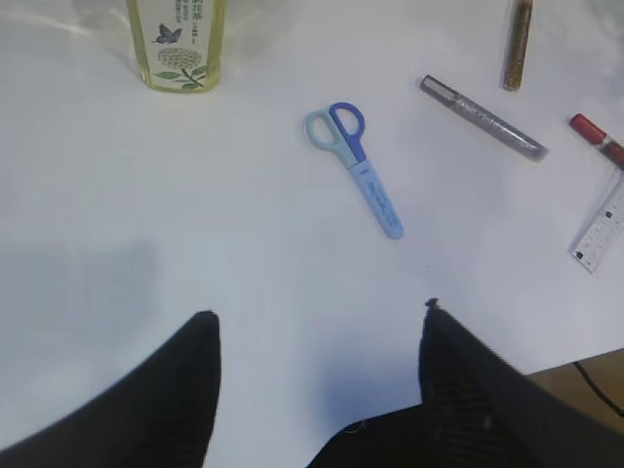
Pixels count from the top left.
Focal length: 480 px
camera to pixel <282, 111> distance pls 15.4 in.
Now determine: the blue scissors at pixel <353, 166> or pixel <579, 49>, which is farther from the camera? Pixel <579, 49>.
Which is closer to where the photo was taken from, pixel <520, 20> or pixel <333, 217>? Pixel <333, 217>.
